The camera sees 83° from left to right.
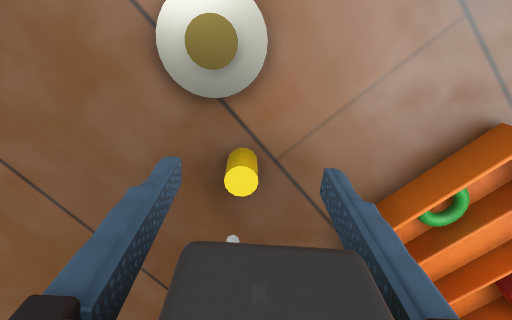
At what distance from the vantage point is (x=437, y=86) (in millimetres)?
180

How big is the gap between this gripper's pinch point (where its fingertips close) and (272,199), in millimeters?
47

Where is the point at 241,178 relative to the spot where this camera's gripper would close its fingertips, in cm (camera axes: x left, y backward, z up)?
(0.6, 0.0, -0.2)

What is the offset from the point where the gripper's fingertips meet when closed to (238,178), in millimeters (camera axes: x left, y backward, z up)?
(8, 0, -2)

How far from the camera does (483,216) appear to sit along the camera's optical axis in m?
0.197

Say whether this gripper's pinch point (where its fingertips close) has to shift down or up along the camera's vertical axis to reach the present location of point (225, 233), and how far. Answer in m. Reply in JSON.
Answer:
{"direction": "down", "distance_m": 0.047}

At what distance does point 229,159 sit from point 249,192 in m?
0.027

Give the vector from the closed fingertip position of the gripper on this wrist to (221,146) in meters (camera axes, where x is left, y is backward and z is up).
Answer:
(0.021, -0.024, 0.018)

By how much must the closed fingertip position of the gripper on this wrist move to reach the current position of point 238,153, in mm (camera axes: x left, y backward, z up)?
(9, -16, 13)

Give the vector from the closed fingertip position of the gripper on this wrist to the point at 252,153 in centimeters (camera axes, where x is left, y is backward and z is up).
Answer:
(0.0, -2.2, 1.3)

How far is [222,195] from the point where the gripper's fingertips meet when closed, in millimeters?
47

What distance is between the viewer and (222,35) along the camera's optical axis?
15.2cm

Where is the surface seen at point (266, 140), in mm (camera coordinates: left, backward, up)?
(-7, -191, 13)

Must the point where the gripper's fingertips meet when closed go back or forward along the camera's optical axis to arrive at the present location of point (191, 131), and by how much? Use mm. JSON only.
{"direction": "forward", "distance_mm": 20}

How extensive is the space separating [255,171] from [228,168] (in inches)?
0.63

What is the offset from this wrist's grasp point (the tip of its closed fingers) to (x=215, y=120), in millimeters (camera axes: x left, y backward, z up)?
(24, -17, 34)

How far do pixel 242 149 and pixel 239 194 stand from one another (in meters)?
0.033

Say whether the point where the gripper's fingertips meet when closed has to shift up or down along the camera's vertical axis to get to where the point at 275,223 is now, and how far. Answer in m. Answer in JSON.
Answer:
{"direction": "down", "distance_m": 0.038}

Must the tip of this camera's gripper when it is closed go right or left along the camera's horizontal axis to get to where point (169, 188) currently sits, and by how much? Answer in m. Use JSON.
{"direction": "left", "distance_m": 0.040}

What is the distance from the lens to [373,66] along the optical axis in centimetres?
17.4
